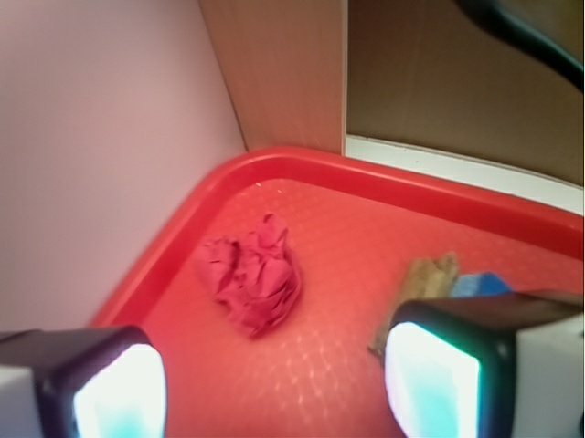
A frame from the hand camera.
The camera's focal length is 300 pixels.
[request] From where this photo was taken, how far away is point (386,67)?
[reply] I'd say 18.8 cm.
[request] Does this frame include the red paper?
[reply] yes
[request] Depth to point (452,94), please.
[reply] Somewhere near 18.4 cm.
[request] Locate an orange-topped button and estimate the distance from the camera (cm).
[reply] I can't tell, because I don't see any orange-topped button.
